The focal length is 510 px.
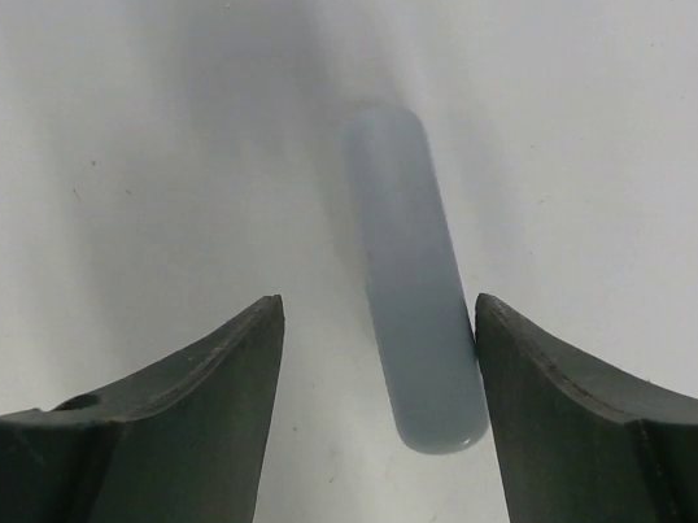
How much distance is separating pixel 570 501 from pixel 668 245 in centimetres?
13.2

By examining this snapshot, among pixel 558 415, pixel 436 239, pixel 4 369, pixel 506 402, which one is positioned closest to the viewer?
pixel 558 415

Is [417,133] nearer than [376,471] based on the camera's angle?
Yes

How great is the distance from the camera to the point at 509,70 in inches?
6.55

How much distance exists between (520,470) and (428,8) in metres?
0.143

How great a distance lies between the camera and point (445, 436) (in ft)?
0.453

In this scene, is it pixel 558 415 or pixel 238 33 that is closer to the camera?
pixel 558 415

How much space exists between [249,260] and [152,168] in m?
0.047

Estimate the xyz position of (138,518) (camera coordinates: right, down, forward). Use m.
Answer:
(-0.027, 0.033, 0.067)

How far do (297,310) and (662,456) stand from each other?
14.4 centimetres

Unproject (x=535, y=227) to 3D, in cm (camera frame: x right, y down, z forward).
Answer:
(6.5, -1.2, 17.2)

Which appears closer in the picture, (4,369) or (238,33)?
(238,33)

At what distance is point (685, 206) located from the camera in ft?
0.547

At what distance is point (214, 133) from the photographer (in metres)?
0.178

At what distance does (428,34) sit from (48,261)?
15.7 cm

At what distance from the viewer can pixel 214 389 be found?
0.090 meters

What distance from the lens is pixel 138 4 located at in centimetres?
17.4

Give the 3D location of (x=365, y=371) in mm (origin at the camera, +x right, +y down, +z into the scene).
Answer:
(6, 40, 184)

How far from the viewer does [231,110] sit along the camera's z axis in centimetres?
17.6

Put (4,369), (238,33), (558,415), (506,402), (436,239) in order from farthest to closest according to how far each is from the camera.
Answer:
(4,369), (238,33), (436,239), (506,402), (558,415)

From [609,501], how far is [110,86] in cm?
18.8

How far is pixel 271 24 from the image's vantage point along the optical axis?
17.1 centimetres

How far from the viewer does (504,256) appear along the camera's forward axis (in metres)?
0.175
